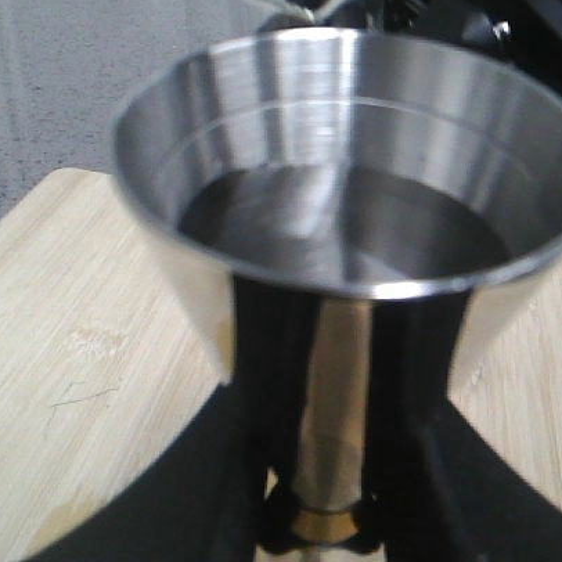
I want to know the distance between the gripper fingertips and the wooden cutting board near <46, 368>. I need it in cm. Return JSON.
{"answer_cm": 13.8}
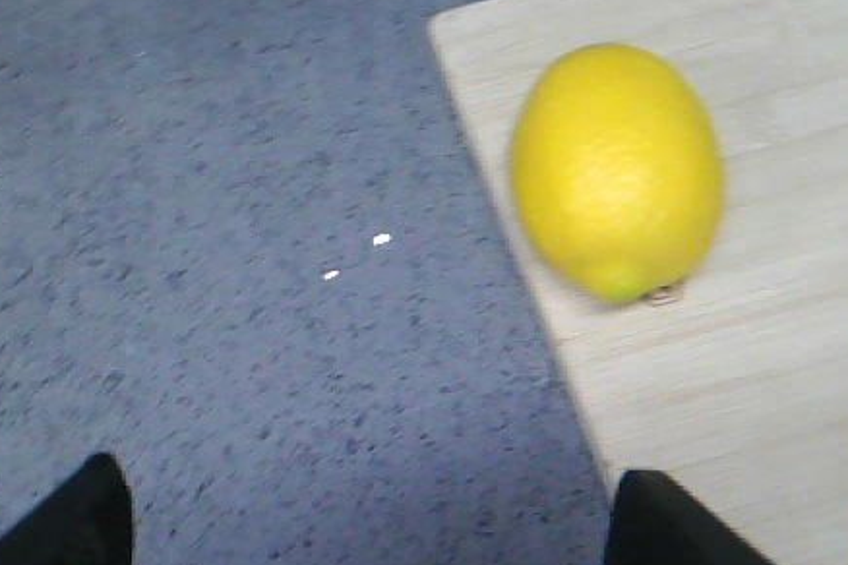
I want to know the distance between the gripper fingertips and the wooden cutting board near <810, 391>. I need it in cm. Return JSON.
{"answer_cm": 23.3}
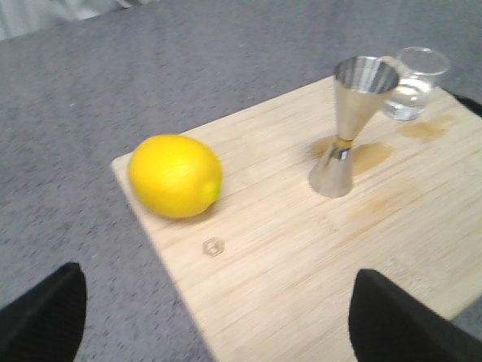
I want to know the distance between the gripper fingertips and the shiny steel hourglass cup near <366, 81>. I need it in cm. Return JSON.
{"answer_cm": 23.9}
